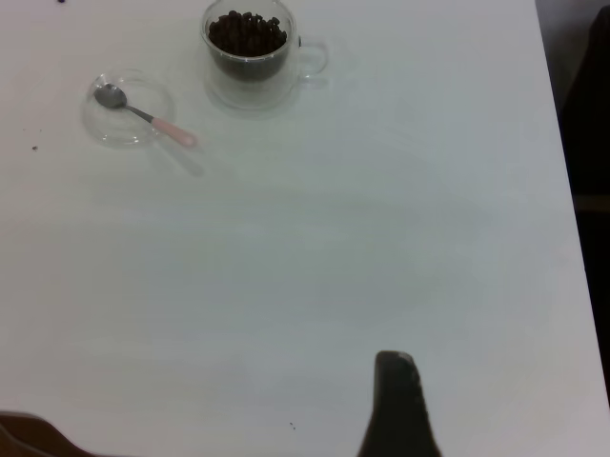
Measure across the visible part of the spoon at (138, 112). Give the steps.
Actual size ≈ 11.1 cm
Edge pixels: (97, 88), (193, 146)
Size in the image = √((193 - 97)² + (146 - 88)²) = 112 px
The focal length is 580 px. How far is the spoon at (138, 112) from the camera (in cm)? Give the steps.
Depth = focal length · actual size / size in the image = 580 · 11.1 / 112 = 57.5 cm
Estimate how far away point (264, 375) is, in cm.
45.2
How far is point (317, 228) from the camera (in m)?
0.518
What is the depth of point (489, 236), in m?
0.527
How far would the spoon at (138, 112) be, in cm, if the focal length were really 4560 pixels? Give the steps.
Depth = focal length · actual size / size in the image = 4560 · 11.1 / 112 = 451.9 cm
